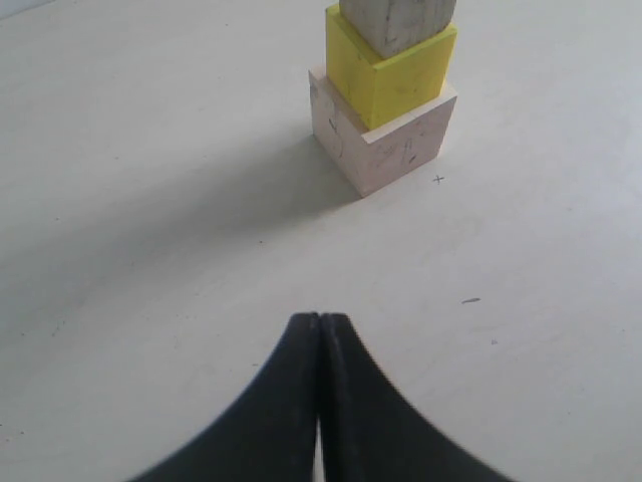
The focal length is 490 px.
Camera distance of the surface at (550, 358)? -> 0.35 meters
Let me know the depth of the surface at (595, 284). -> 0.37 meters
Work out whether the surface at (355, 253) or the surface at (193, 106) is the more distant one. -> the surface at (193, 106)
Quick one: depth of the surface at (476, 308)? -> 0.36 meters
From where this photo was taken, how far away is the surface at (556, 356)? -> 0.35 meters
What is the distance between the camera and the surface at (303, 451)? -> 0.07 meters
